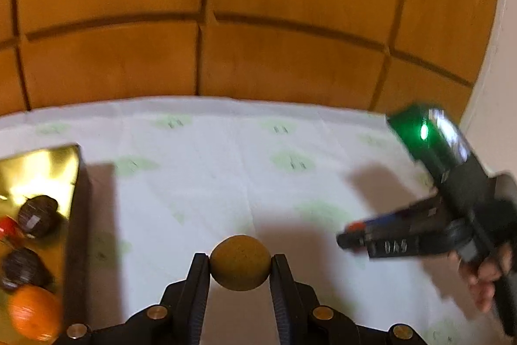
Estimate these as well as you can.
the tan ball at (239, 263) - width (mm)	27
